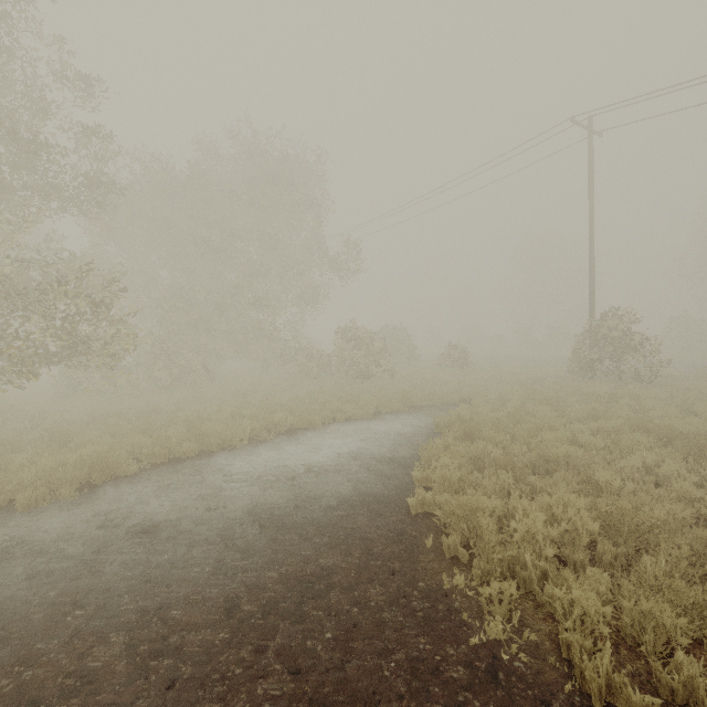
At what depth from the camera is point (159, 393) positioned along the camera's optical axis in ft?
54.9

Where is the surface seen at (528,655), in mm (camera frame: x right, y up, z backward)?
(1636, -2823, -3303)

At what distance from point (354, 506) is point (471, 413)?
604 cm

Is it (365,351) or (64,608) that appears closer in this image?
(64,608)

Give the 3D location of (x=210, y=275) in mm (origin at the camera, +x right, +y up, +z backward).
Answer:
(-9004, 4902, -22250)

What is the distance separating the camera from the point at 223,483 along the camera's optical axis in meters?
7.54

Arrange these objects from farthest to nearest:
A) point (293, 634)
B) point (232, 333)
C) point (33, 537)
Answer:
point (232, 333)
point (33, 537)
point (293, 634)

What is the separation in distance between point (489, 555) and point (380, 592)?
139cm

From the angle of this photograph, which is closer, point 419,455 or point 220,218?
point 419,455

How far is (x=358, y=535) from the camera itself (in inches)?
211

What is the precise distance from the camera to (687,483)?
5.75 metres

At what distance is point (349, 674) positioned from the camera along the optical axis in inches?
126

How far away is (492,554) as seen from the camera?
4219 mm

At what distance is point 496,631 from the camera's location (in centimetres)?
350

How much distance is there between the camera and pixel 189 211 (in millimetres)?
20156

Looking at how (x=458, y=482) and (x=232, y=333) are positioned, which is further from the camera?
(x=232, y=333)

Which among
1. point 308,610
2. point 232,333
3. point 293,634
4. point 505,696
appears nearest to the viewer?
point 505,696

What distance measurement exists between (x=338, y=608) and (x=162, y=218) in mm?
19808

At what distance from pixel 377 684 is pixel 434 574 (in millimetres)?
1565

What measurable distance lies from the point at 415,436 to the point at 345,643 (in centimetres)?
700

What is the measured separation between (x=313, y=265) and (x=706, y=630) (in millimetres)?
20499

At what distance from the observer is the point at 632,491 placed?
6148 millimetres
